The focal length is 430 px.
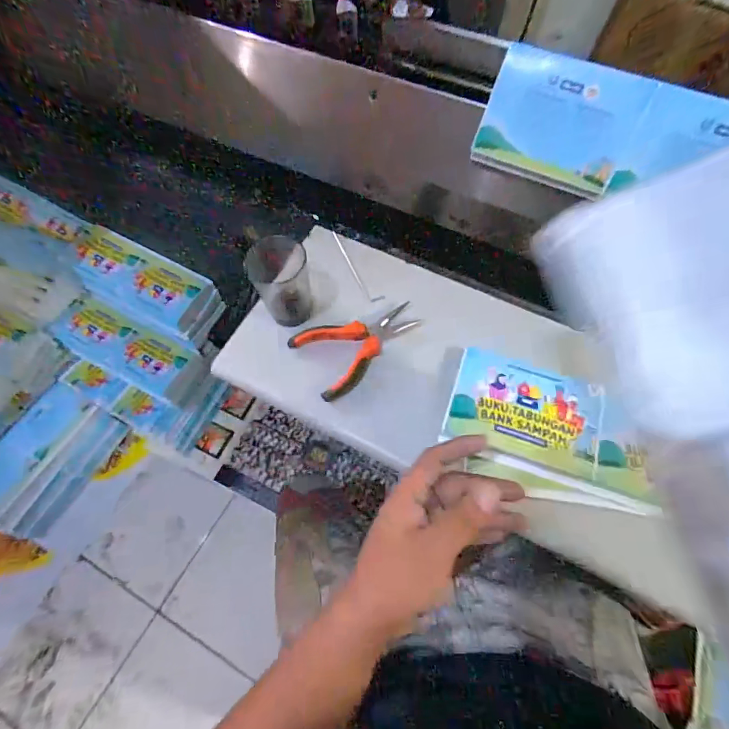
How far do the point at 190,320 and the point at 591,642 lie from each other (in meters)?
0.866

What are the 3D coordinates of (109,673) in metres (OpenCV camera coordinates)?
(-0.577, 0.701, 0.978)

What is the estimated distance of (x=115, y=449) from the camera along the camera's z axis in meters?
1.159

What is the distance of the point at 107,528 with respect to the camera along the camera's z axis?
1092 mm

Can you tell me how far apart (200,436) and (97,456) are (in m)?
0.258

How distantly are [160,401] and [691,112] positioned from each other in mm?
1055

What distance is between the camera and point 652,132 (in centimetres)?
44.6

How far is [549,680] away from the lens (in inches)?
16.15

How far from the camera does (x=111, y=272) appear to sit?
0.932 meters

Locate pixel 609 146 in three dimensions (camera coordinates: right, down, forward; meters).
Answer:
(0.263, -0.234, 0.463)

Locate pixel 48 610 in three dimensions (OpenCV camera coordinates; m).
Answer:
(-0.773, 0.603, 1.056)

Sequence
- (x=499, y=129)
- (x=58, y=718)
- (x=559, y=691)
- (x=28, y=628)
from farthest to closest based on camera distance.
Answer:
(x=28, y=628) → (x=58, y=718) → (x=499, y=129) → (x=559, y=691)

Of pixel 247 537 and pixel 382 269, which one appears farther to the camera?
pixel 247 537

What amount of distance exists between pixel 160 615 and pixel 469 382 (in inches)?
39.01

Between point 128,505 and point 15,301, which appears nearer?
point 15,301

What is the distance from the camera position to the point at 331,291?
0.547 m

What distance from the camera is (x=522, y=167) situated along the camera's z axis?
0.504 m

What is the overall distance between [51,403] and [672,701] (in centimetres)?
145.3

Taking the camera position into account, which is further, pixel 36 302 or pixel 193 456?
pixel 193 456

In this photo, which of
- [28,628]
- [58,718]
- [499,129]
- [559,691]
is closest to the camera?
[559,691]

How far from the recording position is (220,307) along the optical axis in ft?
3.121

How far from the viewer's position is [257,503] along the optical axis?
1108 mm

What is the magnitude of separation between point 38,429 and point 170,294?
1.631ft
